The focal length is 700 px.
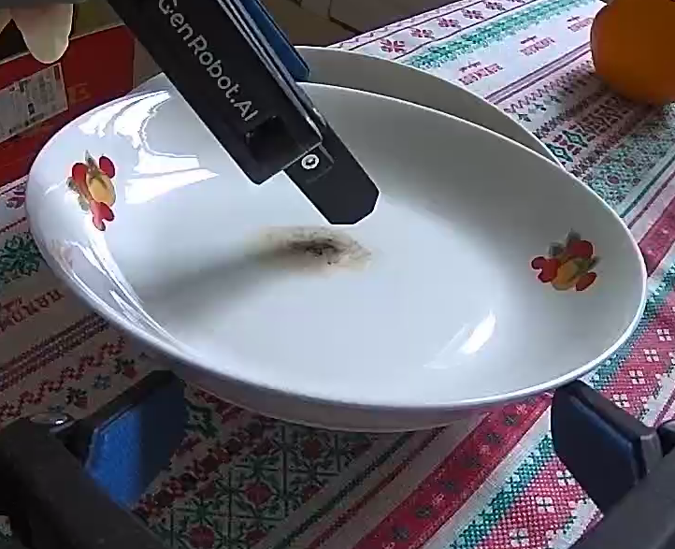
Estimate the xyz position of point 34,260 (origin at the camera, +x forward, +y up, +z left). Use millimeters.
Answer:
(238, 4, 111)

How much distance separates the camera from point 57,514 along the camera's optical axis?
0.071 m

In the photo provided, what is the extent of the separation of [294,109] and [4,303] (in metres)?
0.137

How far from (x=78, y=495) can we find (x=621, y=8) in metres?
0.395

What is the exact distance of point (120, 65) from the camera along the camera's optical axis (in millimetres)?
783

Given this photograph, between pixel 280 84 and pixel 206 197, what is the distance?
0.062 metres

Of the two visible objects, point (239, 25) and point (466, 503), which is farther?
point (466, 503)

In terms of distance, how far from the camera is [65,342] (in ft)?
0.708

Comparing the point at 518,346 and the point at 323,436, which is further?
the point at 323,436

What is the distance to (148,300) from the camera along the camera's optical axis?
16.7 cm

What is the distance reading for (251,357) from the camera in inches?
6.36

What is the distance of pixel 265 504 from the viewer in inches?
7.56

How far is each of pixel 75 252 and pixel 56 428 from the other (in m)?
0.056

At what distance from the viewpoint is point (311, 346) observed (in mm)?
167

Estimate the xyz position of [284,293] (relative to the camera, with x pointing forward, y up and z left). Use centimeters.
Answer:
(18.2, -0.5, 1.4)

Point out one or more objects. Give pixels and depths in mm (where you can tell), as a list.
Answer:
- red box (11, 115): 717 mm
- held plate (394, 293)

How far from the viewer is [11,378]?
20.2 cm
